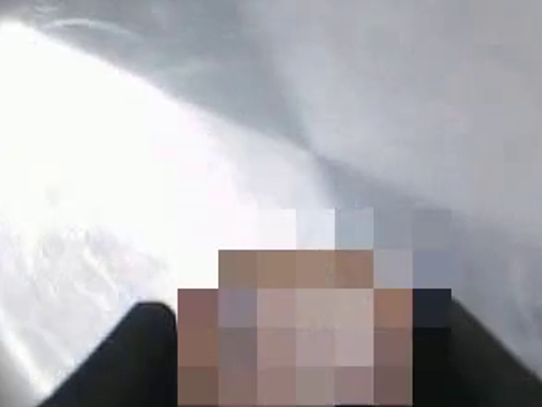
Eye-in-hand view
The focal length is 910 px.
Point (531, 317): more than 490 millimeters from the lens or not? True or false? false
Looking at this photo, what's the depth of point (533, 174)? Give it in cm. It's 28.2 centimeters away.
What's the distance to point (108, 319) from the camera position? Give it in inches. It's 10.4 inches away.
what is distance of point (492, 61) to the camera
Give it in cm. The camera is 28.6 centimeters from point (492, 61).
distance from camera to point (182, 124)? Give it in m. Point (182, 124) sits about 0.276 meters away.
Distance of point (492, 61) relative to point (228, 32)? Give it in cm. It comes to 8.4 centimeters.
